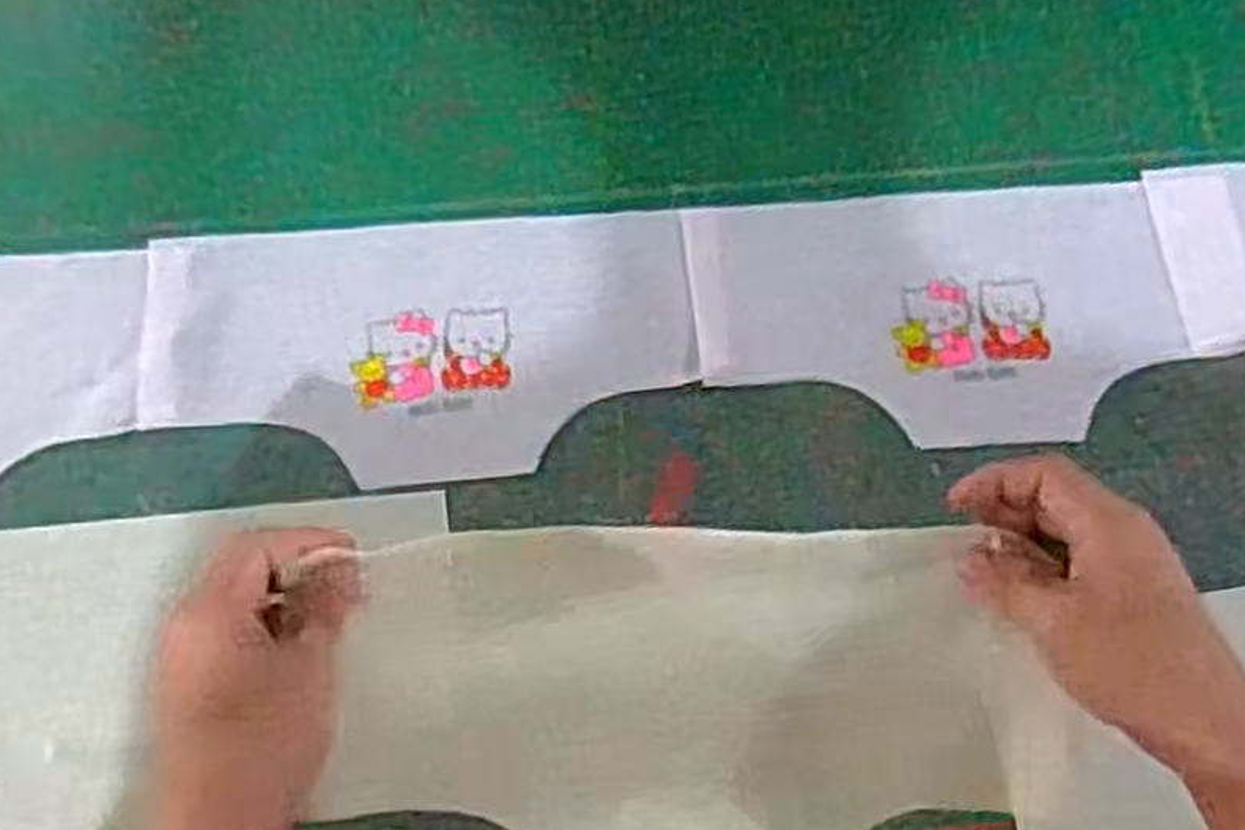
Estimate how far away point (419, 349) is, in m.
0.666
